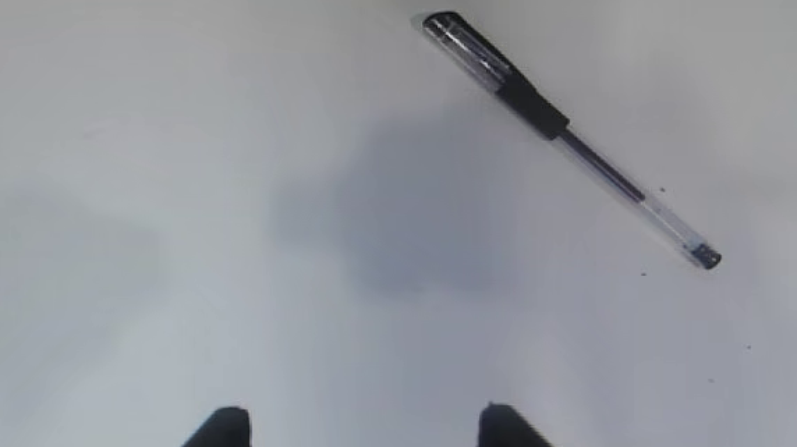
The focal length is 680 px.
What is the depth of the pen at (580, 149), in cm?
27.6
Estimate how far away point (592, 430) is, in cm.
27.3
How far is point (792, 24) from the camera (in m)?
0.29
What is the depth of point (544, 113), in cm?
27.0
